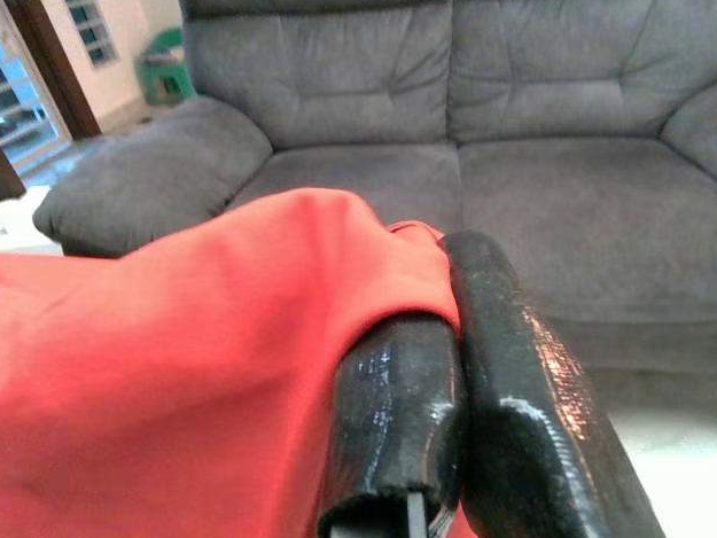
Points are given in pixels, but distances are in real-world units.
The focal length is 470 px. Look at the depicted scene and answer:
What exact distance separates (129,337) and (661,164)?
1007 millimetres

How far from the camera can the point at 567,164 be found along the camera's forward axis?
877 millimetres

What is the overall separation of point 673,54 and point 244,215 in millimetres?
1160

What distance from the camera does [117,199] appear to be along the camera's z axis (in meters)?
0.770

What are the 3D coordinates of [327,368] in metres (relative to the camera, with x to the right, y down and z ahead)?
(-0.005, 0.014, 0.067)

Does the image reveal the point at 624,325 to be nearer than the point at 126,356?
No

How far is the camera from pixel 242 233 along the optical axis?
0.090 m

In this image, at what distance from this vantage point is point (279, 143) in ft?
3.726

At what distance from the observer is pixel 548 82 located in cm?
99.1

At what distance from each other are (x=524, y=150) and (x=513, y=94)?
5.83 inches

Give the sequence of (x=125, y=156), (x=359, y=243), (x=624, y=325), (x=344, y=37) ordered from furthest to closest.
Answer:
(x=344, y=37)
(x=125, y=156)
(x=624, y=325)
(x=359, y=243)

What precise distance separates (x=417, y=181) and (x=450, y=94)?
0.991 feet

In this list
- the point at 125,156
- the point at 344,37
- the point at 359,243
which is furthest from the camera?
the point at 344,37

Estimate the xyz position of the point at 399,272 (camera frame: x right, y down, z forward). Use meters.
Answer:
(0.006, 0.000, 0.070)

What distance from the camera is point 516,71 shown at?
999mm

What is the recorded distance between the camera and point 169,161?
87.0cm

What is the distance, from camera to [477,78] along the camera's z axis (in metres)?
1.026

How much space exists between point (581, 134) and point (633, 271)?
0.435 m

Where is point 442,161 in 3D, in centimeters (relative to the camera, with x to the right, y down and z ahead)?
(17.7, -22.9, 97.5)

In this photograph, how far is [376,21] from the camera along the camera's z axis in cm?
102.9

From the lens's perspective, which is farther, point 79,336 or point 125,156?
point 125,156

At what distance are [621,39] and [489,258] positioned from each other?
112.2cm

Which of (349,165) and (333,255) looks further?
(349,165)
